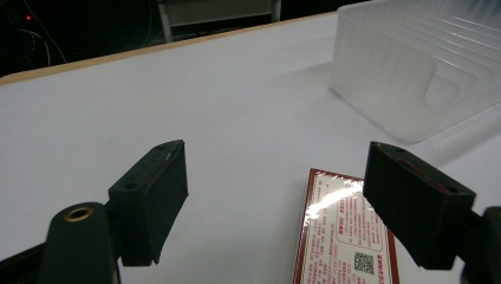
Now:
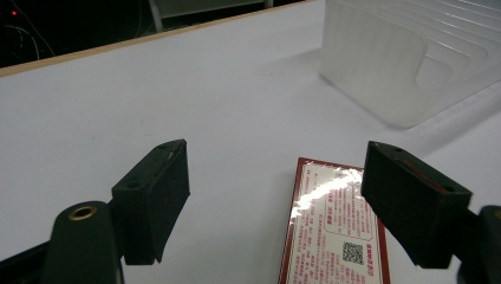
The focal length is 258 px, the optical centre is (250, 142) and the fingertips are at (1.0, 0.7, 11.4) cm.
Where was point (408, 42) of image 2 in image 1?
[418, 61]
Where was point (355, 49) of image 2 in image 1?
[365, 64]
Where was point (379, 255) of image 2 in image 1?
[390, 266]
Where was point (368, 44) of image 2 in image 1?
[378, 60]
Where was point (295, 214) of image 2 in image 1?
[308, 223]
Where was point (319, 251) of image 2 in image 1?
[331, 259]
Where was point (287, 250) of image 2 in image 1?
[300, 258]
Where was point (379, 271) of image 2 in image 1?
[390, 282]
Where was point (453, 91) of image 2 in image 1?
[460, 109]
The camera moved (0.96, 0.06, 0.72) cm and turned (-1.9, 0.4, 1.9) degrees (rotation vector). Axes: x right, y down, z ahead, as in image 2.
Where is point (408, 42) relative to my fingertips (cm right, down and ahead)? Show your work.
Match in image 1: (418, 61)
Lens distortion: small
Corrected for the turn = (418, 61) rotated by (1.9, -0.4, -1.9) degrees = (414, 46)
Disparity in x = 414 − 408 = 6 px, too small to triangulate
Depth by eye ≈ 19.7 cm
Right of the camera ≈ 12.2 cm
Down from the camera ≈ -7.8 cm
Offset = (right, down, depth) − fingertips = (12.2, -7.8, 19.7) − (1.0, 0.7, 11.4) = (11.2, -8.5, 8.3) cm
Between the fingers? no
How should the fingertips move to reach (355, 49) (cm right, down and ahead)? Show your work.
Match in image 1: (365, 64)
Lens distortion: small
Corrected for the turn = (365, 64) rotated by (1.9, -0.4, -1.9) degrees = (361, 51)
Disparity in x = 361 − 355 = 6 px, too small to triangulate
Depth by eye ≈ 24.7 cm
Right of the camera = (x − centre x) × depth ÷ focal length = (355 − 250) × 24.7 ÷ 258 = 10.1 cm
Down from the camera = (y − centre y) × depth ÷ focal length = (49 − 142) × 24.7 ÷ 258 = -8.9 cm
Offset = (right, down, depth) − fingertips = (10.1, -8.9, 24.7) − (1.0, 0.7, 11.4) = (9.1, -9.6, 13.3) cm
Between the fingers? no
